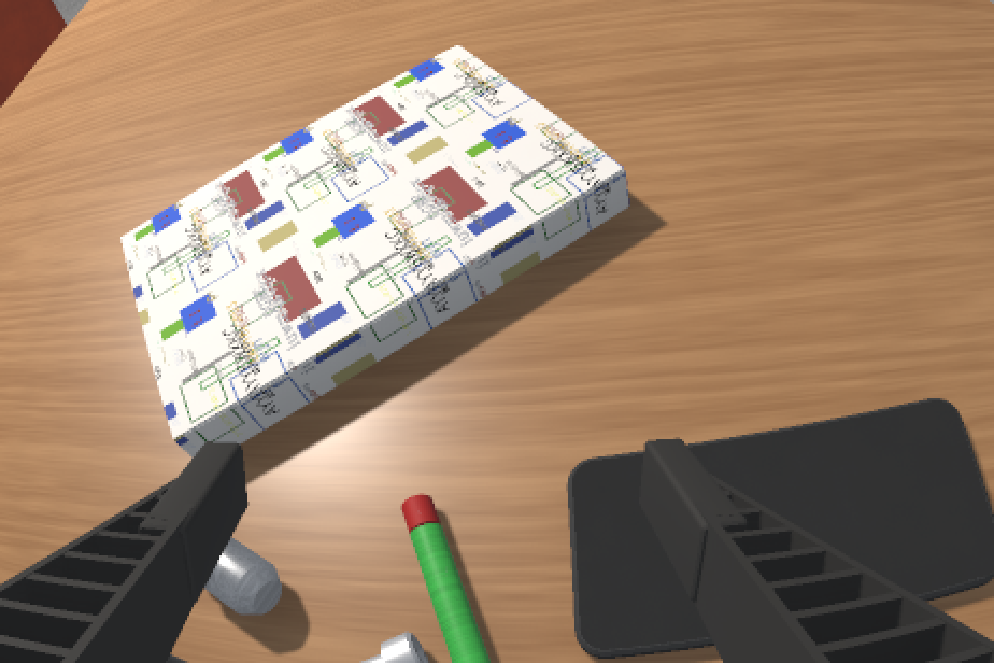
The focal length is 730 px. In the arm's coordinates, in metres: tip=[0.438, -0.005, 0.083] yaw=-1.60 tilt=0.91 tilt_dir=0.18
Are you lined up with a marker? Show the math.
Marker: pixel (470, 657)
Where the gripper would land if lowered vertically: (530, 613)
Gap right in the picture ≈ -0.019 m
Gap up in the picture ≈ -0.018 m
Picture right, in the arm's axes = (cos(yaw), sin(yaw)) = (cos(-1.60), sin(-1.60)) = (-0.029, -1.000)
Picture up, in the arm's axes = (-sin(yaw), cos(yaw)) = (1.000, -0.029)
Move = gap right * picture right + gap up * picture up = -0.019 * (-0.029, -1.000) + (-0.018) * (1.000, -0.029) = (-0.017, 0.020) m
New position = tip + move = (0.438, -0.005) + (-0.017, 0.020) = (0.421, 0.015) m
Distance to move = sqrt((-0.017)^2 + 0.020^2) = 0.026 m
Lined up (within 0.02 m)? 0.026 >= 0.02, so no
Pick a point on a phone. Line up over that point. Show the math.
Phone: pixel (814, 476)
Where the gripper would land if lowered vertically: (530, 613)
Gap right in the picture ≈ 0.108 m
Gap up in the picture ≈ 0.030 m
Picture right, in the arm's axes = (cos(yaw), sin(yaw)) = (cos(-1.60), sin(-1.60)) = (-0.029, -1.000)
Picture up, in the arm's axes = (-sin(yaw), cos(yaw)) = (1.000, -0.029)
Move = gap right * picture right + gap up * picture up = 0.108 * (-0.029, -1.000) + 0.030 * (1.000, -0.029) = (0.027, -0.109) m
New position = tip + move = (0.438, -0.005) + (0.027, -0.109) = (0.465, -0.114) m
Distance to move = sqrt(0.027^2 + (-0.109)^2) = 0.112 m
Lined up to begin with (within 0.02 m)? 0.112 >= 0.02, so no
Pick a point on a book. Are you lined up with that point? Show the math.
Book: pixel (356, 242)
Where the gripper would land if lowered vertically: (530, 613)
Gap right in the picture ≈ -0.068 m
Gap up in the picture ≈ 0.175 m
Picture right, in the arm's axes = (cos(yaw), sin(yaw)) = (cos(-1.60), sin(-1.60)) = (-0.029, -1.000)
Picture up, in the arm's axes = (-sin(yaw), cos(yaw)) = (1.000, -0.029)
Move = gap right * picture right + gap up * picture up = -0.068 * (-0.029, -1.000) + 0.175 * (1.000, -0.029) = (0.177, 0.063) m
New position = tip + move = (0.438, -0.005) + (0.177, 0.063) = (0.615, 0.058) m
Distance to move = sqrt(0.177^2 + 0.063^2) = 0.188 m
Lined up (within 0.02 m)? 0.188 >= 0.02, so no
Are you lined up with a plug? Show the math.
Plug: pixel (244, 580)
Where the gripper would land if lowered vertically: (530, 613)
Gap right in the picture ≈ -0.102 m
Gap up in the picture ≈ 0.011 m
Picture right, in the arm's axes = (cos(yaw), sin(yaw)) = (cos(-1.60), sin(-1.60)) = (-0.029, -1.000)
Picture up, in the arm's axes = (-sin(yaw), cos(yaw)) = (1.000, -0.029)
Move = gap right * picture right + gap up * picture up = -0.102 * (-0.029, -1.000) + 0.011 * (1.000, -0.029) = (0.014, 0.102) m
New position = tip + move = (0.438, -0.005) + (0.014, 0.102) = (0.452, 0.097) m
Distance to move = sqrt(0.014^2 + 0.102^2) = 0.103 m
Lined up (within 0.02 m)? 0.103 >= 0.02, so no
